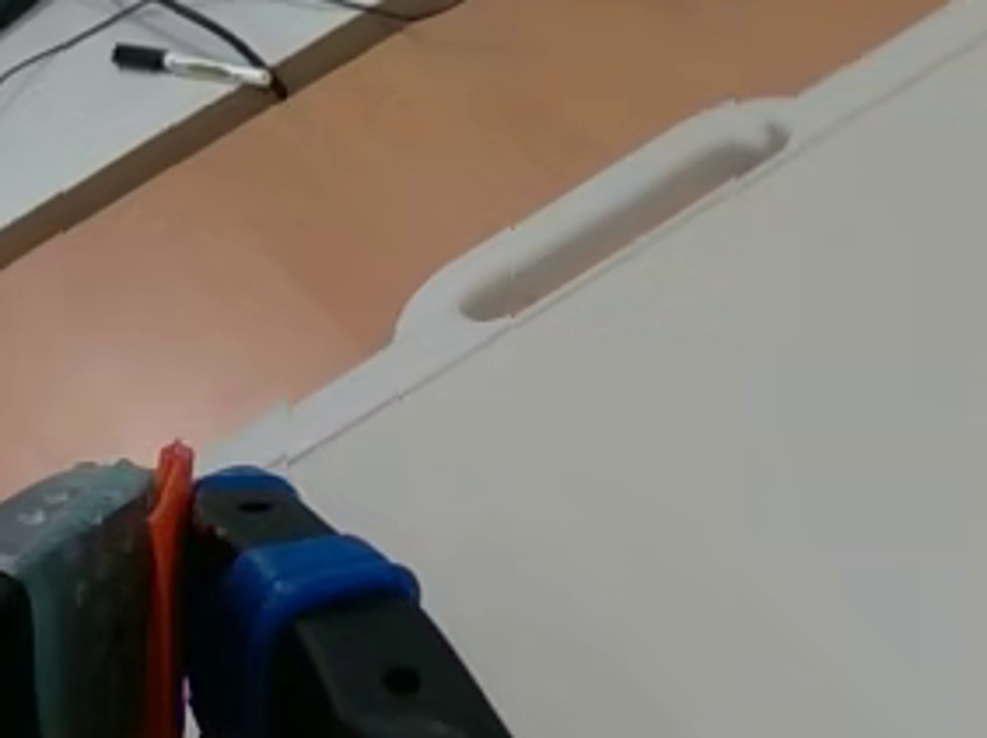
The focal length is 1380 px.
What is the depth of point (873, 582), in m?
0.297
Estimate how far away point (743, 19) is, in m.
0.755
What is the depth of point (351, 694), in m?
0.089
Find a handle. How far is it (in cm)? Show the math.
Position in the image: (726, 145)
Opposite edges: (401, 341), (786, 106)
Apparent span = √((786 - 401)² + (341 - 106)²) = 451 px
True span ≈ 12.9 cm
Depth = focal length · true span / apparent span = 1380 · 12.9 / 451 = 39.5 cm
